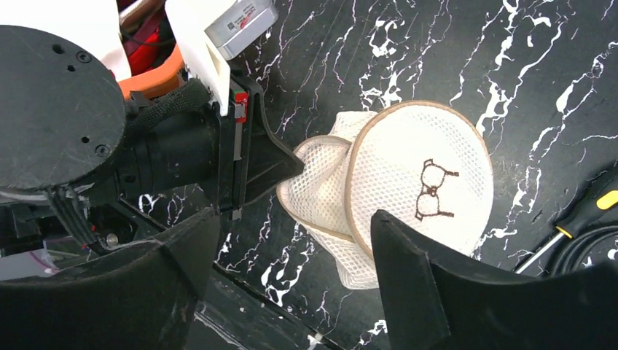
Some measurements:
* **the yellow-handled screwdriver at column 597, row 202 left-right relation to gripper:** Right
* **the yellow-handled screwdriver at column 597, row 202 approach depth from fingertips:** 7.3 cm
